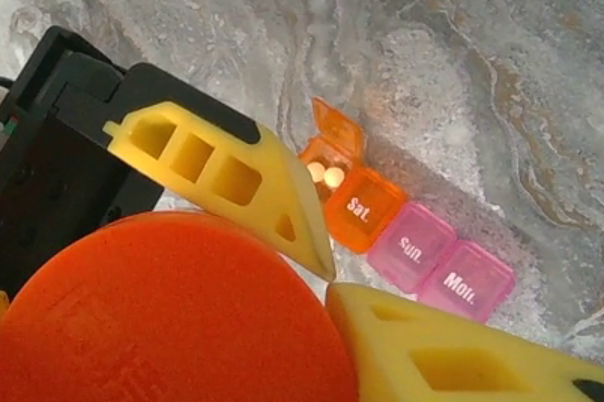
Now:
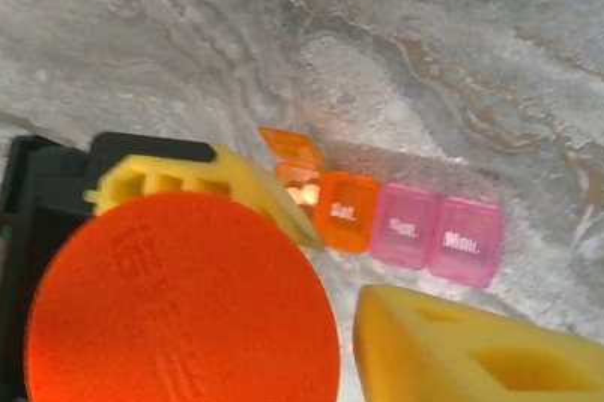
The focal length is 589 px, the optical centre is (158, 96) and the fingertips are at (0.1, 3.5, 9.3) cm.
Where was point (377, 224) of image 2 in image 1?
[387, 235]
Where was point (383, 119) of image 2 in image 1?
[439, 137]
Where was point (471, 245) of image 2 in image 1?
[468, 294]
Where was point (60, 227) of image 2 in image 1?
[70, 139]
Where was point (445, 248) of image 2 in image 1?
[442, 285]
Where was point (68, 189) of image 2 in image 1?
[89, 111]
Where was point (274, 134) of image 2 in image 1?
[325, 108]
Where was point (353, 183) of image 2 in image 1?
[380, 187]
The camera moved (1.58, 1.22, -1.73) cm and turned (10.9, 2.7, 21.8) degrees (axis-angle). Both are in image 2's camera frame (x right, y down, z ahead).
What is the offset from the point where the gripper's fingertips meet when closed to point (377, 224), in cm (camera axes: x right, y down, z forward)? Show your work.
In image 1: (387, 235)
Lens distortion: small
With the camera's turn undone = (387, 235) rotated by (-10.9, -2.7, -21.8) degrees = (424, 258)
Shift in x = 424 - 377 = 47 px
Pixels from centre = 424 - 158 = 266 px
Depth = (focal length * move right - pixels from centre * move ahead) / shift = (589 * 1.58 - 266 * (-1.73)) / 47 = (930.62 - (-460.18)) / 47 = 1390.8 / 47 = 29.6 cm
Right of the camera = (x - centre x) * depth / focal length = (377 - 158) * 29.6 / 589 = 11.0 cm
Down from the camera = (y - centre y) * depth / focal length = (224 - 96) * 29.6 / 589 = 6.4 cm
Offset = (right, down, depth) - fingertips = (11.0, 6.4, 29.6) - (0.1, 3.5, 9.3) = (10.9, 2.9, 20.3) cm
Is that point where the fingertips would close? no
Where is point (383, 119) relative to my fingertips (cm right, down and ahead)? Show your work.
In image 1: (439, 137)
Lens distortion: small
With the camera's turn undone = (439, 137) rotated by (-10.9, -2.7, -21.8) degrees = (426, 144)
Shift in x = 426 - 383 = 43 px
Pixels from centre = 426 - 158 = 268 px
Depth = (focal length * move right - pixels from centre * move ahead) / shift = (589 * 1.58 - 268 * (-1.73)) / 43 = (930.62 - (-463.64)) / 43 = 1394.26 / 43 = 32.4 cm
Right of the camera = (x - centre x) * depth / focal length = (383 - 158) * 32.4 / 589 = 12.4 cm
Down from the camera = (y - centre y) * depth / focal length = (119 - 96) * 32.4 / 589 = 1.3 cm
Offset = (right, down, depth) - fingertips = (12.4, 1.3, 32.4) - (0.1, 3.5, 9.3) = (12.3, -2.2, 23.1) cm
Is that point where the fingertips would close? no
